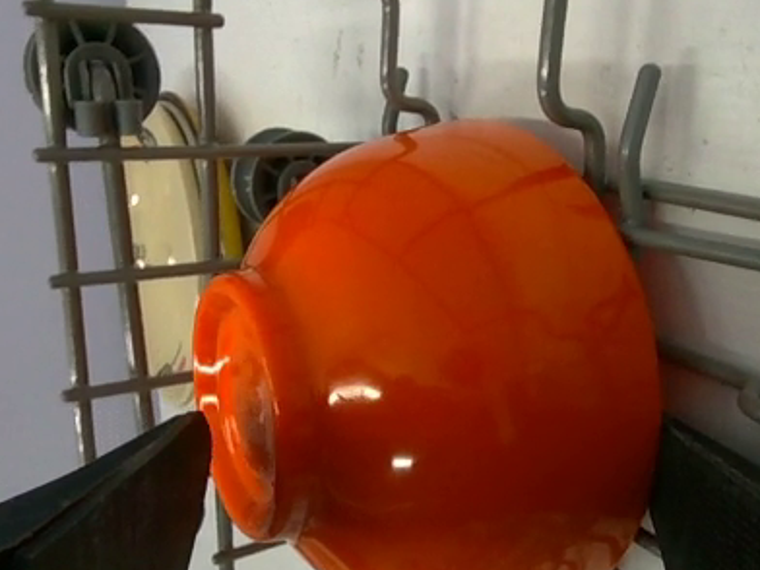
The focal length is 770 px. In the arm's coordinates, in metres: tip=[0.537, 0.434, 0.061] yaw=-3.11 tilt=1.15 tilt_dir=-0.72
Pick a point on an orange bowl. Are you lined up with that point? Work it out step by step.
Orange bowl: at (431, 388)
Where the gripper would land if lowered straight down: (419, 404)
Error right in the image ≈ 0.029 m
Error up in the image ≈ 0.014 m
Image right, in the arm's axes = (cos(yaw), sin(yaw)) = (cos(-3.11), sin(-3.11)) = (-1.000, -0.032)
Image up, in the arm's axes = (-sin(yaw), cos(yaw)) = (0.032, -1.000)
Move = error right * image right + error up * image up = 0.029 * (-1.000, -0.032) + 0.014 * (0.032, -1.000) = (-0.029, -0.015) m
Goal = tip + move = (0.537, 0.434) + (-0.029, -0.015) = (0.508, 0.419) m
Length of the move = sqrt((-0.029)^2 + (-0.015)^2) = 0.033 m
Lined up (within 0.02 m)? 0.033 >= 0.02, so no
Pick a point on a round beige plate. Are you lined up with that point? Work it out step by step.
Round beige plate: at (163, 192)
Where the gripper would land if lowered straight down: (419, 404)
Error right in the image ≈ -0.284 m
Error up in the image ≈ 0.030 m
Image right, in the arm's axes = (cos(yaw), sin(yaw)) = (cos(-3.11), sin(-3.11)) = (-1.000, -0.032)
Image up, in the arm's axes = (-sin(yaw), cos(yaw)) = (0.032, -1.000)
Move = error right * image right + error up * image up = -0.284 * (-1.000, -0.032) + 0.030 * (0.032, -1.000) = (0.285, -0.021) m
Goal = tip + move = (0.537, 0.434) + (0.285, -0.021) = (0.822, 0.413) m
Length of the move = sqrt(0.285^2 + (-0.021)^2) = 0.286 m
Lined up (within 0.02 m)? 0.286 >= 0.02, so no
